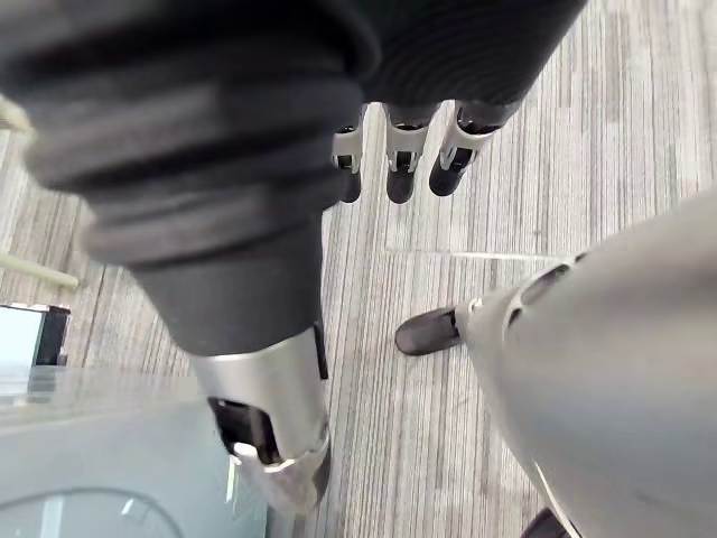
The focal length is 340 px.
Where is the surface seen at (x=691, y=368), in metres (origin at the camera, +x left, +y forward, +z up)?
(-0.082, 0.080, -0.021)

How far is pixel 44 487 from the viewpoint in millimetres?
236

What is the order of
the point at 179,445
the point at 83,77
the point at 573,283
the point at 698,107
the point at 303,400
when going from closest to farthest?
the point at 83,77 → the point at 303,400 → the point at 573,283 → the point at 179,445 → the point at 698,107

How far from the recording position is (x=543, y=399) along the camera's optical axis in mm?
125

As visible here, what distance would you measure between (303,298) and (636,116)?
831mm

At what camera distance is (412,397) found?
0.60 metres

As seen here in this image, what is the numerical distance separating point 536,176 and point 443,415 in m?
0.47

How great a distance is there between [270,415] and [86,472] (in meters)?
0.31

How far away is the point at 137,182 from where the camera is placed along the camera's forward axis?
0.05 m

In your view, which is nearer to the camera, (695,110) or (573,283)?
(573,283)

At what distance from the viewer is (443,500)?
556mm

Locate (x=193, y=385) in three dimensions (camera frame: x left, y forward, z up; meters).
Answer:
(0.244, 0.536, -0.163)

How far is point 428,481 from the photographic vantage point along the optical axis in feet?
1.85

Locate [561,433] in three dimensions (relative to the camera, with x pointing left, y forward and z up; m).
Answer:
(-0.073, 0.117, -0.053)

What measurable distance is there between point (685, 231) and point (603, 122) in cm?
71.9

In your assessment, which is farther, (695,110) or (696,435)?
(695,110)

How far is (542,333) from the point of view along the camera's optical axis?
12.9cm

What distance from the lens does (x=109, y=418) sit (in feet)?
0.95

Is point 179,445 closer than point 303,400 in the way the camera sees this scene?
No

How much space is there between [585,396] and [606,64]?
82.1cm

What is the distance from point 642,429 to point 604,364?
1.8 centimetres

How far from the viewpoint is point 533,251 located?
0.61 metres

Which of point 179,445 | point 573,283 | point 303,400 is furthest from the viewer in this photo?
point 179,445
